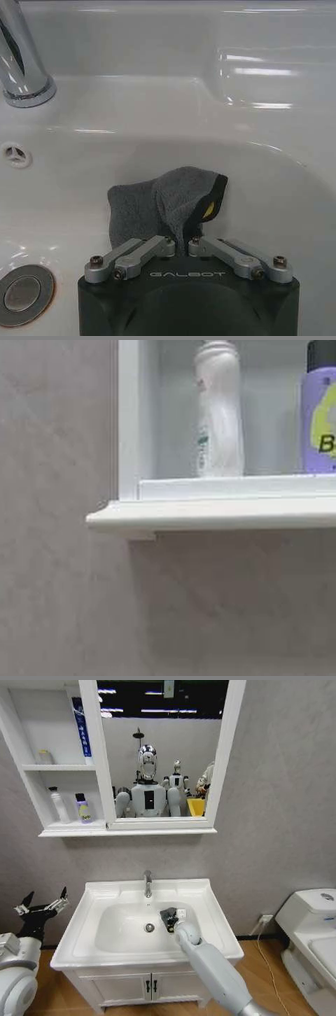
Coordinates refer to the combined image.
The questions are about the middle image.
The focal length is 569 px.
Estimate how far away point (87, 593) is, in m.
0.586
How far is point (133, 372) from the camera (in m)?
0.474
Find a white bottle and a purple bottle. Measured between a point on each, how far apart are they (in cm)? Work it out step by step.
White bottle: pixel (217, 396), depth ≈ 48.5 cm
Purple bottle: pixel (327, 407), depth ≈ 46.6 cm
Difference in the image plane ≈ 9.1 cm
Depth difference = 48.5 - 46.6 = 1.9 cm
Straight-line distance = √(difference in the image plane² + depth difference²) = √(9.1² + 1.9²) = 9.3 cm
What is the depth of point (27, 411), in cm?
59.8
